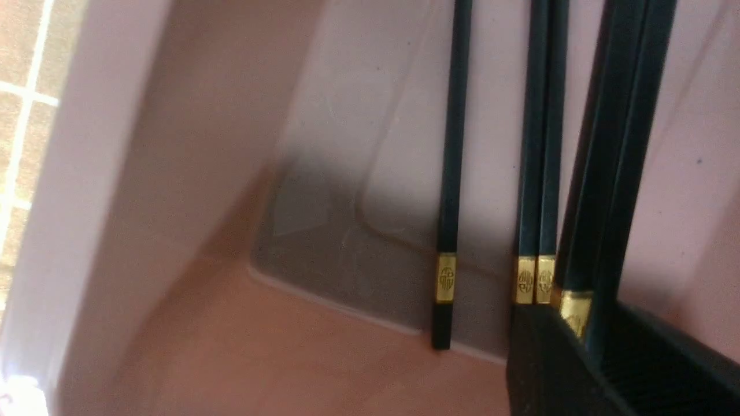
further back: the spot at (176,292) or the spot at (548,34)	the spot at (548,34)
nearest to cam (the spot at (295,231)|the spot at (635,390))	the spot at (635,390)
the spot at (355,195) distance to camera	203 millimetres
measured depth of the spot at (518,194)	206 millimetres
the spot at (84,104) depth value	108 millimetres
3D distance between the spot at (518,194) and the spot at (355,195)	64 millimetres
